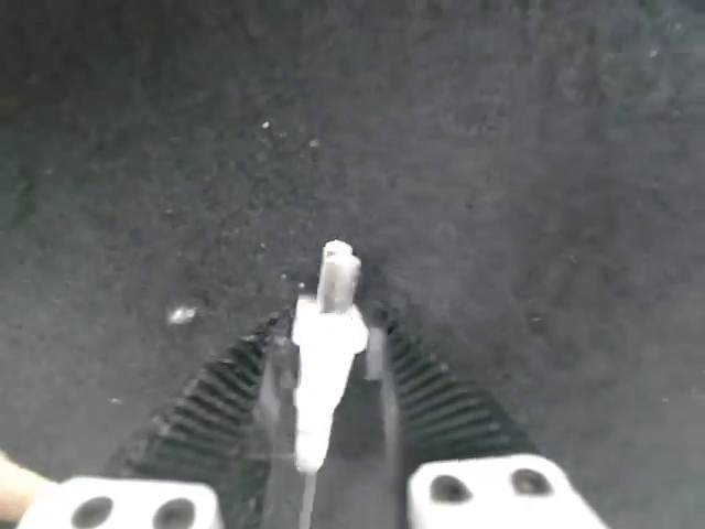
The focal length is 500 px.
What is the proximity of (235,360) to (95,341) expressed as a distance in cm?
4.5

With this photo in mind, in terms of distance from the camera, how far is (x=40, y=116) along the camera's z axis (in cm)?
10.4

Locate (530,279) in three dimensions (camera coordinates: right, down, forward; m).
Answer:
(0.045, 0.005, 0.124)

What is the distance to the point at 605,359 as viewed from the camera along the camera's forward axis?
0.444 feet

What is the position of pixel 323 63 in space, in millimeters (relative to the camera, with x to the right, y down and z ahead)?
(-5, -39, 101)

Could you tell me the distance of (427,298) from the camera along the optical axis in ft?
0.411

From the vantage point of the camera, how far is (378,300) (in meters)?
0.125

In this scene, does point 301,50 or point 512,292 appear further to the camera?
point 512,292

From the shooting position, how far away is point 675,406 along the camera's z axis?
14.4 centimetres

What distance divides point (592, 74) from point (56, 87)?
109 millimetres

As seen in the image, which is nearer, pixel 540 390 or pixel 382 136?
pixel 382 136

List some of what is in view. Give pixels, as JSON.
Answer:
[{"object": "white two-prong plug", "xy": [322, 345]}]

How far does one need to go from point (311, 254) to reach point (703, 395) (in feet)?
0.393

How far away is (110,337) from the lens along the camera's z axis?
0.417 feet

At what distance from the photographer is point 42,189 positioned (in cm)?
11.0

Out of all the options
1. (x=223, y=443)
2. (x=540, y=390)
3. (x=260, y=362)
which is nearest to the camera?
(x=223, y=443)

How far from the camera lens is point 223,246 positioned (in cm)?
11.8

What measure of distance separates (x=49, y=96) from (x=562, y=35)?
0.104m
